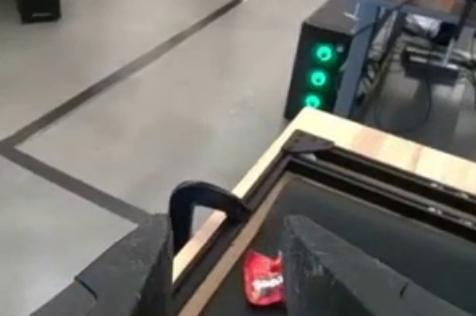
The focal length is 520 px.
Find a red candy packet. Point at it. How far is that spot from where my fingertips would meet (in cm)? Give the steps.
Where the fingertips would meet: at (232, 242), depth ≈ 11.0 cm
Red candy packet: at (265, 282), depth ≈ 55.2 cm
Ahead = object depth − fingertip depth = 55.2 − 11.0 = 44.2 cm
Right of the fingertips ≈ 7.6 cm
Down from the fingertips ≈ 12.0 cm
Distance = √(ahead² + right² + down²) = √(44.2² + 7.6² + 12.0²) = 46.4 cm
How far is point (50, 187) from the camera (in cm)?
202.0
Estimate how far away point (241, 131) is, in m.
2.42
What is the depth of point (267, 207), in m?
0.66
